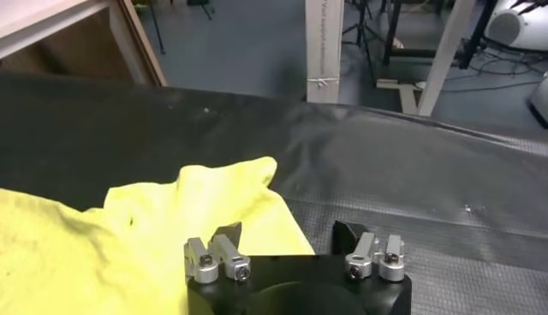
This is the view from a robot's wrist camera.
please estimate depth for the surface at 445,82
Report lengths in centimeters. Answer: Close to 176.8 centimeters.
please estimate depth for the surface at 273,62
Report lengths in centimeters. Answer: Close to 215.2 centimeters.
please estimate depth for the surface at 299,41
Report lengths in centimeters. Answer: Close to 236.7 centimeters.
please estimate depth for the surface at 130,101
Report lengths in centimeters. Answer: Close to 38.0 centimeters.
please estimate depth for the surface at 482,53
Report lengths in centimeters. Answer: Close to 198.2 centimeters.
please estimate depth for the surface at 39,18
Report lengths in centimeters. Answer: Close to 73.7 centimeters.
